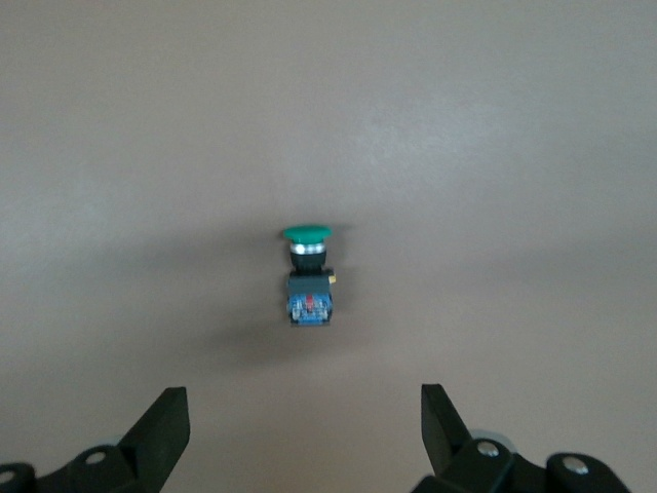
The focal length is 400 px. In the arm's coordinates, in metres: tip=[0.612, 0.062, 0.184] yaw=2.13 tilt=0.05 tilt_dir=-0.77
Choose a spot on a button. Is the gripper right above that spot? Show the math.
Button: at (309, 279)
Going straight down, the gripper lands at: (324, 299)
Offset right in the image ≈ -0.012 m
Offset up in the image ≈ 0.015 m
Image right, in the arm's axes = (cos(yaw), sin(yaw)) = (cos(2.13), sin(2.13)) = (-0.531, 0.848)
Image up, in the arm's axes = (-sin(yaw), cos(yaw)) = (-0.848, -0.531)
Move = offset right × image right + offset up × image up = -0.012 × (-0.531, 0.848) + 0.015 × (-0.848, -0.531) = (-0.006, -0.018) m
New position = tip + move = (0.612, 0.062) + (-0.006, -0.018) = (0.606, 0.044) m
Length of the move = √((-0.006)² + (-0.018)²) = 0.019 m
Lined up (within 0.02 m)? 0.019 < 0.02, so yes
